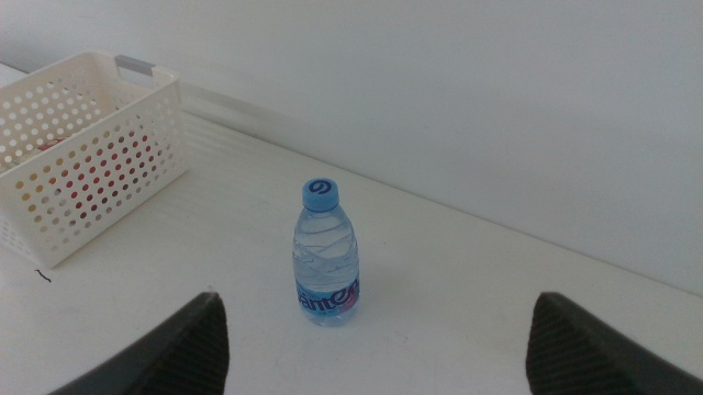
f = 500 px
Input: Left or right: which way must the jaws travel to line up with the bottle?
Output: left
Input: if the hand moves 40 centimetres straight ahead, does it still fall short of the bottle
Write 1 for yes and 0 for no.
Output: 0
